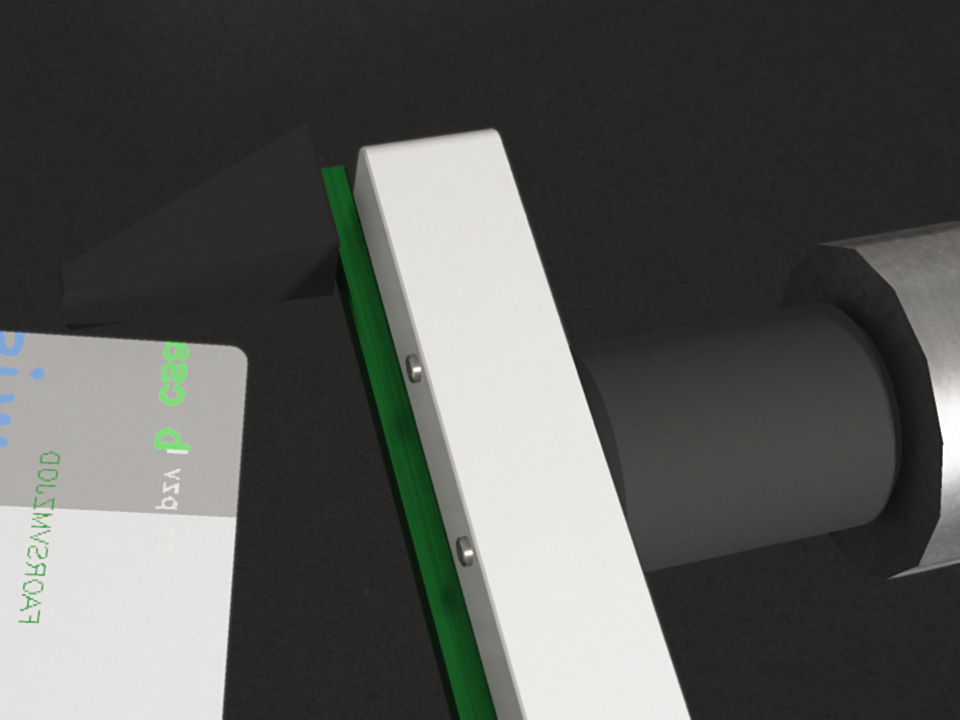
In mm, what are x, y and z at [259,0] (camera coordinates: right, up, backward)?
(-217, 353, -1585)

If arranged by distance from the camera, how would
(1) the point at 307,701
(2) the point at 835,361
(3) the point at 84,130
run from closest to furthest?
1. (2) the point at 835,361
2. (1) the point at 307,701
3. (3) the point at 84,130

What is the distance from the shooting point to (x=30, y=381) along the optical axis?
28.2 centimetres

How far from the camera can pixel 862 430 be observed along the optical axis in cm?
28.1

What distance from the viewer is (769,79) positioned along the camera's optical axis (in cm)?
153.2

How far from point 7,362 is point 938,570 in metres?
1.11

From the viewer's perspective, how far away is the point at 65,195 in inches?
57.83

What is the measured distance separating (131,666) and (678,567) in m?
1.05

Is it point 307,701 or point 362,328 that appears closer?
point 362,328

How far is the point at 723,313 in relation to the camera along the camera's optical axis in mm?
1403

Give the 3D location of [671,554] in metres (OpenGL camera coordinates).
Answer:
(0.033, -0.034, -0.281)

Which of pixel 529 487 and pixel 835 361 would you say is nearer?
pixel 529 487

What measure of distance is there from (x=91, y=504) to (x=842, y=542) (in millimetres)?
144

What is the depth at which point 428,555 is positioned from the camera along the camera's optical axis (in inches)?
10.77

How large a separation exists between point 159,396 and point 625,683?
0.317 ft

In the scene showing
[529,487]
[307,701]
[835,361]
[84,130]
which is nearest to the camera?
[529,487]

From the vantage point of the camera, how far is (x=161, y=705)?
0.26 metres

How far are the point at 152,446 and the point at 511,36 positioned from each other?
132.5 centimetres

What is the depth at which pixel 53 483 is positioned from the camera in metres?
0.27

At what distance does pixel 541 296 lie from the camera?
0.28m

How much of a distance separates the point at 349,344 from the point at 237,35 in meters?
0.37

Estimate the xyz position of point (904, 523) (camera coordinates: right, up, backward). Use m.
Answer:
(0.077, -0.030, -0.291)

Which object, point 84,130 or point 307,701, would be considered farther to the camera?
point 84,130
